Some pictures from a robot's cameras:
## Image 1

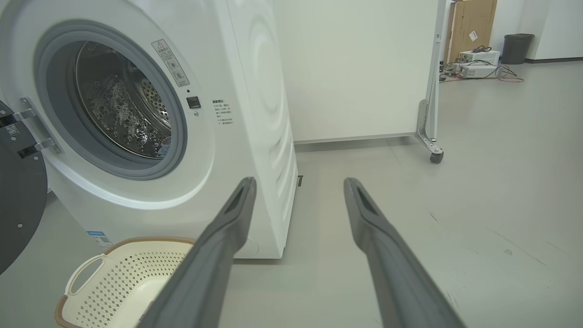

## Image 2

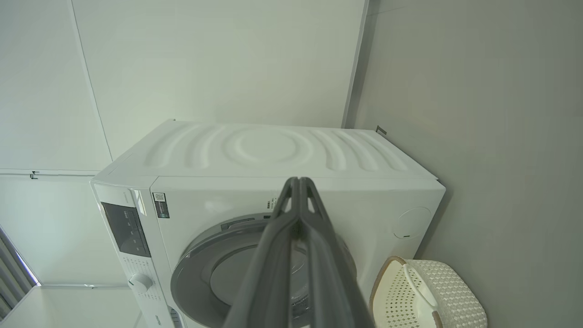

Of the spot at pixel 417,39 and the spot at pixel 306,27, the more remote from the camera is the spot at pixel 306,27.
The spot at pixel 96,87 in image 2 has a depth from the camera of 873 millimetres.
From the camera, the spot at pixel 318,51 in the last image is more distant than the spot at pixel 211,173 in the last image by 429 millimetres.
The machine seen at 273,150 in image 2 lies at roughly 676 millimetres from the camera.
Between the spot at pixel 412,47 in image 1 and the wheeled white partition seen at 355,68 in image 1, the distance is 224 millimetres.
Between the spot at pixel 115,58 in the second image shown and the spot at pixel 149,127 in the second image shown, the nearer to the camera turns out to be the spot at pixel 115,58 in the second image shown.
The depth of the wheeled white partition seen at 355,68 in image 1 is 911 millimetres.
